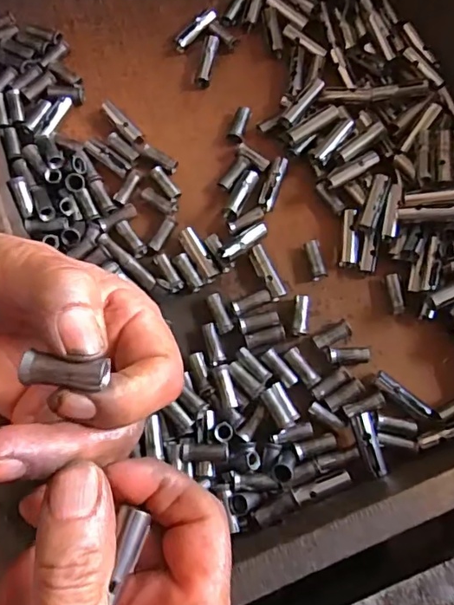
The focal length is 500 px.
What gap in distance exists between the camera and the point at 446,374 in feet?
1.031

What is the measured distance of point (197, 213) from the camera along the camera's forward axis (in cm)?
34.4

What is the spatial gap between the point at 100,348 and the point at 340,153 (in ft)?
0.776

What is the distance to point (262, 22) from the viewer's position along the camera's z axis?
1.236 feet

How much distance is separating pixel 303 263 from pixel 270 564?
17.7cm

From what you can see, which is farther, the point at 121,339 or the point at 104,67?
the point at 104,67

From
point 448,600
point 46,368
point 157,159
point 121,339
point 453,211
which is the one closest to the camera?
point 46,368

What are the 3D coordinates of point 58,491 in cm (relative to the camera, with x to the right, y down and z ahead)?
(-5.0, 5.6, 15.1)

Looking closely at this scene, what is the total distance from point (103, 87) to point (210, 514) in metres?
0.312

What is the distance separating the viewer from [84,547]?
14.7cm

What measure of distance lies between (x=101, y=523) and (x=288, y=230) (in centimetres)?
23.5

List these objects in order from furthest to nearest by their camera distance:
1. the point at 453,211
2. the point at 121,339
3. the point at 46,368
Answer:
the point at 453,211
the point at 121,339
the point at 46,368

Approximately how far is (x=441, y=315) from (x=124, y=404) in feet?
0.769

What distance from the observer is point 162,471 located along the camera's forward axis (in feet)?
0.597

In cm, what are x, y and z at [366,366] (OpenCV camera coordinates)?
(8.8, 4.0, 31.9)

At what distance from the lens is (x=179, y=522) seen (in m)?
0.178

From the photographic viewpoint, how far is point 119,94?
366 millimetres

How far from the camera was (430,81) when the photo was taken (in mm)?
340

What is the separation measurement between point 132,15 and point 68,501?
371mm

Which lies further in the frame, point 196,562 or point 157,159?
point 157,159

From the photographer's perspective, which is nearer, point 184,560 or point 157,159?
point 184,560

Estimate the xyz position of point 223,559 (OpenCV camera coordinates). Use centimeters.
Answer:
(-0.1, 8.5, 17.1)

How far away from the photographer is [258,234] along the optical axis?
12.84 inches
